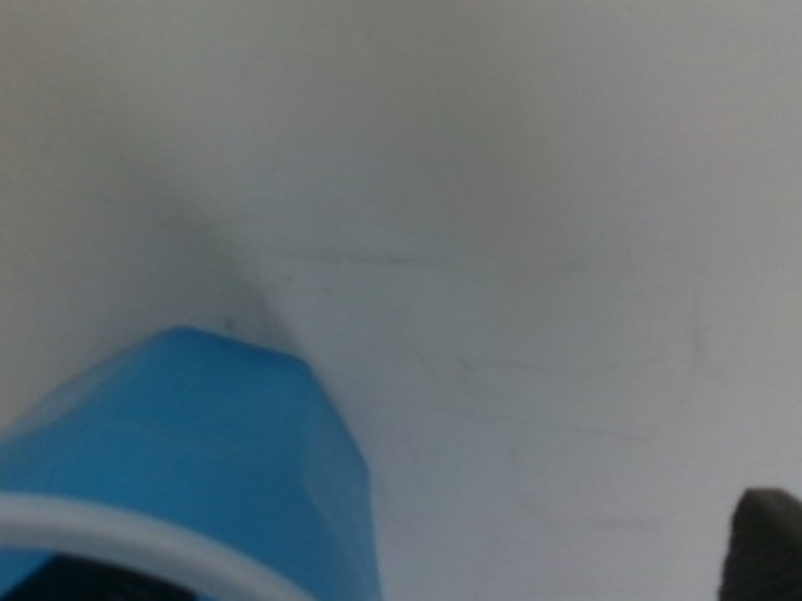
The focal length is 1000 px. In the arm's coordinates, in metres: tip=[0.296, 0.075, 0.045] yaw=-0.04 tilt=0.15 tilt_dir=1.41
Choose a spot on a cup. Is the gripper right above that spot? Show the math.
Cup: at (160, 493)
Spot straight below the gripper: (440, 486)
Gap right in the picture ≈ -0.033 m
Gap up in the picture ≈ 0.013 m
Picture right, in the arm's axes = (cos(yaw), sin(yaw)) = (cos(-0.04), sin(-0.04)) = (0.999, -0.040)
Picture up, in the arm's axes = (-sin(yaw), cos(yaw)) = (0.040, 0.999)
Move = gap right × picture right + gap up × picture up = -0.033 × (0.999, -0.040) + 0.013 × (0.040, 0.999) = (-0.032, 0.014) m
New position = tip + move = (0.296, 0.075) + (-0.032, 0.014) = (0.264, 0.089) m
Length of the move = √((-0.032)² + 0.014²) = 0.035 m
Lined up (within 0.02 m)? 0.035 ≥ 0.02, so no
